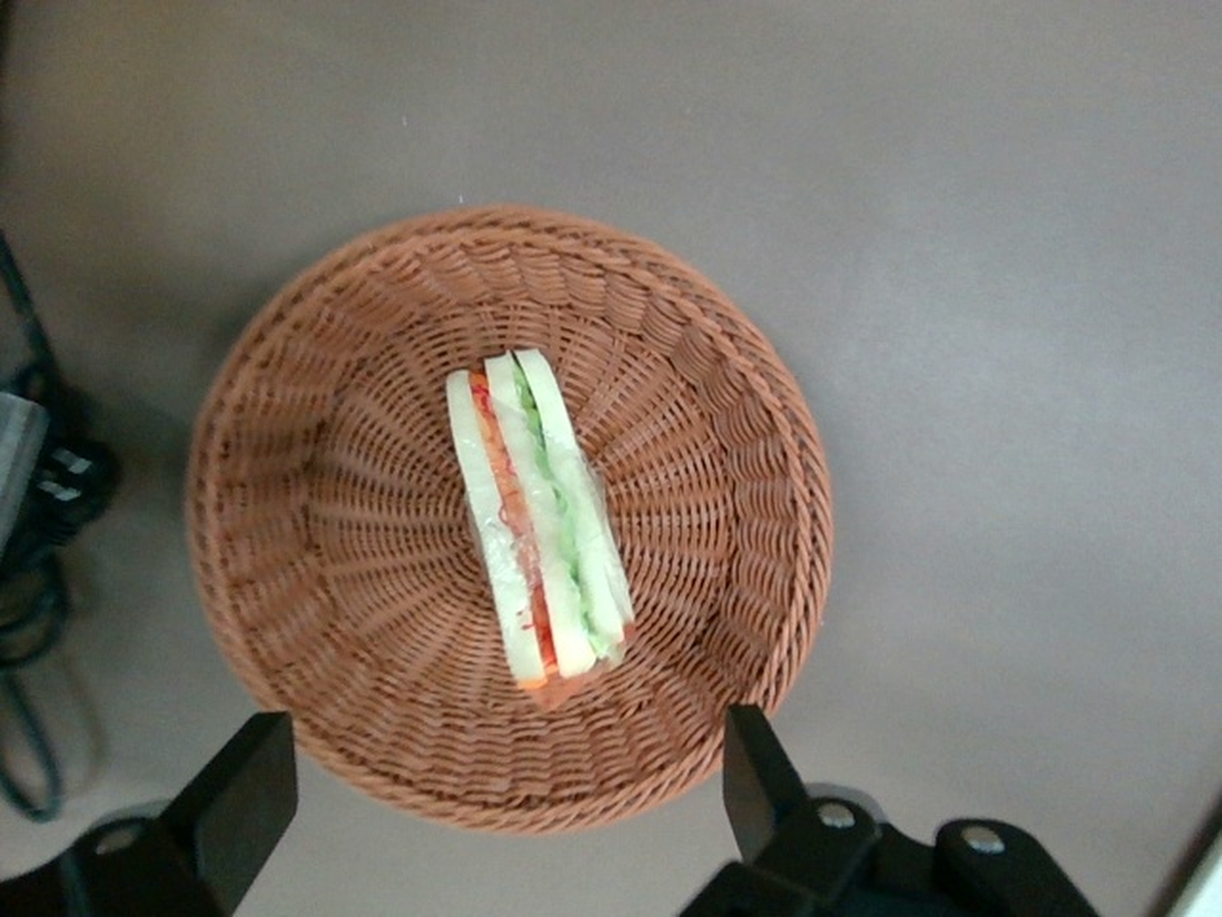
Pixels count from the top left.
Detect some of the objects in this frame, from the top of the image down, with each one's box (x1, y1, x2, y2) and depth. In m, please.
- brown wicker basket: [189, 206, 832, 833], 0.383 m
- wrapped sandwich: [447, 350, 634, 709], 0.278 m

